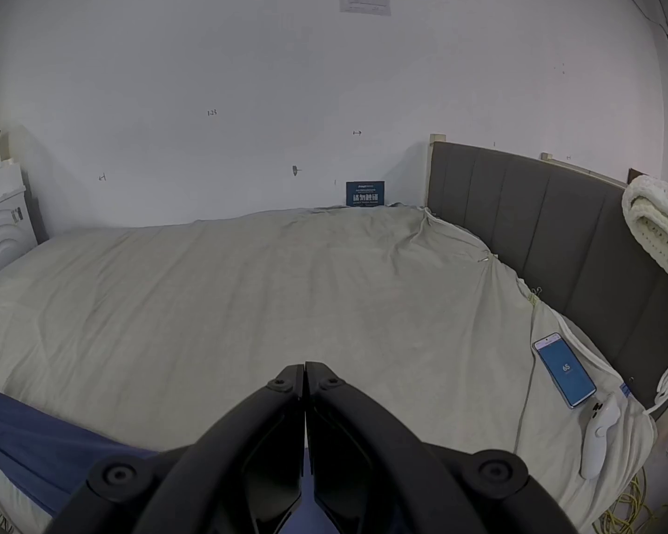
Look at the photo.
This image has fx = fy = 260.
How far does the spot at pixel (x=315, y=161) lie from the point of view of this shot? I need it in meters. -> ~1.063 m.
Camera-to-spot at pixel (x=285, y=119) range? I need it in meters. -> ~0.962 m.
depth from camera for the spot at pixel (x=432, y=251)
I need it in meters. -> ~0.712 m.
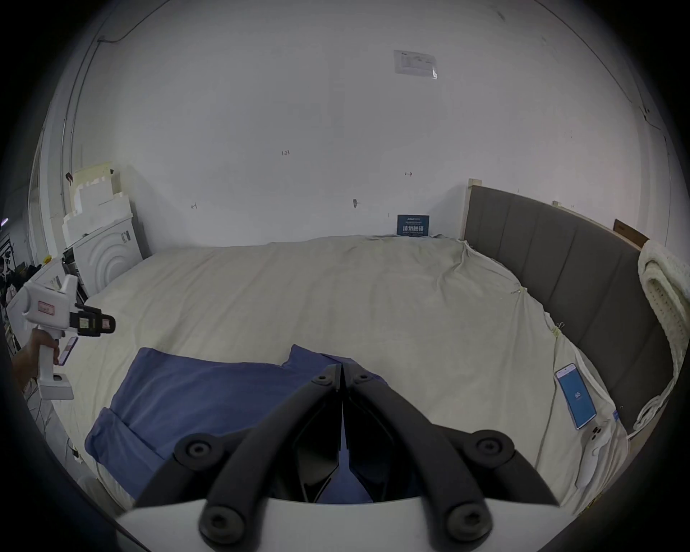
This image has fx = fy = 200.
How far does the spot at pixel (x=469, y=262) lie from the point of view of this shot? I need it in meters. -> ~0.680 m.
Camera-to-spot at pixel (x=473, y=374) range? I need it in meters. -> ~0.311 m.
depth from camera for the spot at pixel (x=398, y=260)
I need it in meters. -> ~0.741 m.
